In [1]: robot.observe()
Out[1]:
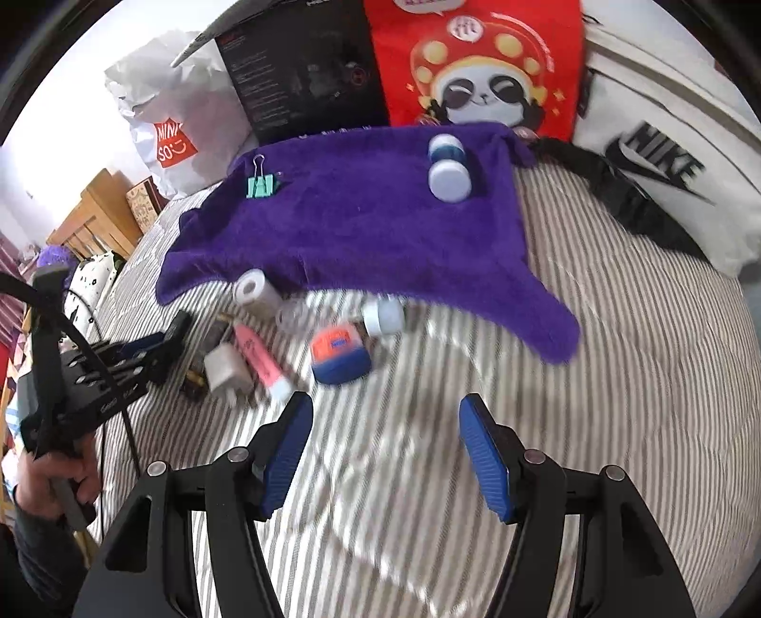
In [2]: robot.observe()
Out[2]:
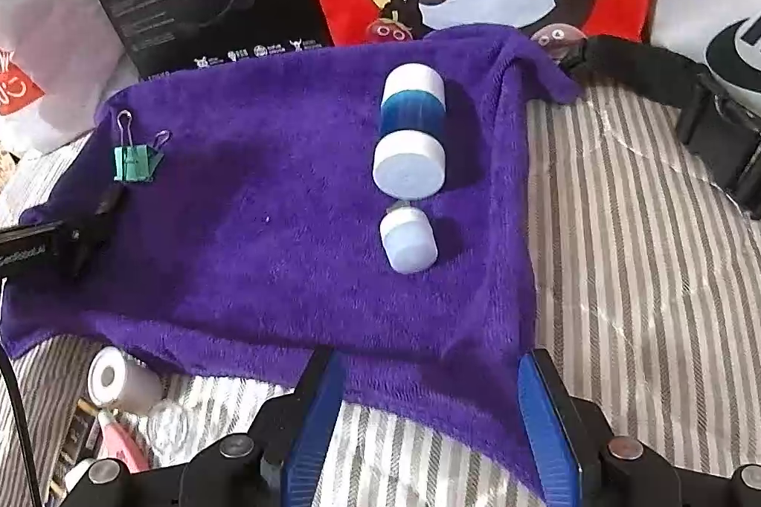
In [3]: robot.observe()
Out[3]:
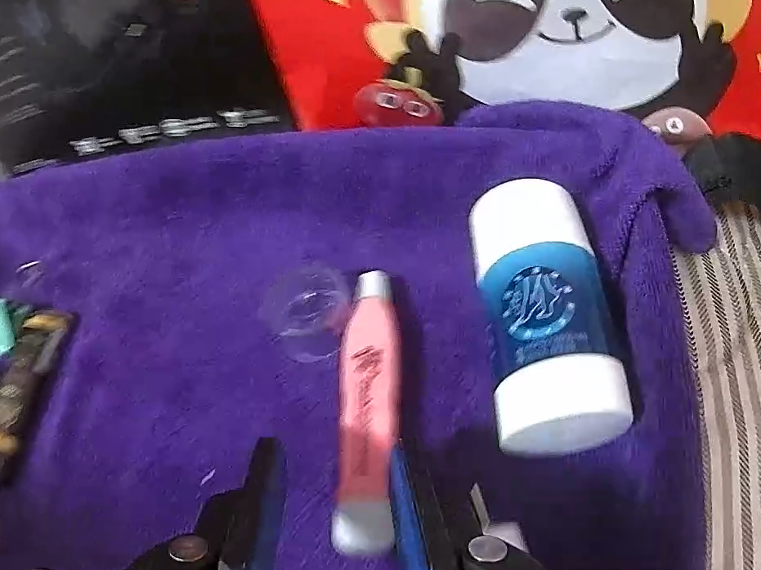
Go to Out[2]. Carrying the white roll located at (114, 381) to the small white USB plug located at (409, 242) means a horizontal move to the right in the frame.
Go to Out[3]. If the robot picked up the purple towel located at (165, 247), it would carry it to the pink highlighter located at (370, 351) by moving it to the right in the frame.
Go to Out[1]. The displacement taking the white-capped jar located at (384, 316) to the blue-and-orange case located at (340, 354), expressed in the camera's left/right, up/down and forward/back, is 2.6 centimetres left, 2.3 centimetres down and 0.8 centimetres back.
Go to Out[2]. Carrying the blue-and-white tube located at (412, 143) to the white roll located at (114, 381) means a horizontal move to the left in the frame.
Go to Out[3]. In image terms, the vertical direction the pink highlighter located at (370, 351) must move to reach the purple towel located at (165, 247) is up.
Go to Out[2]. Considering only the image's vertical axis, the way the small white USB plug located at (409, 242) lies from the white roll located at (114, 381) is up.
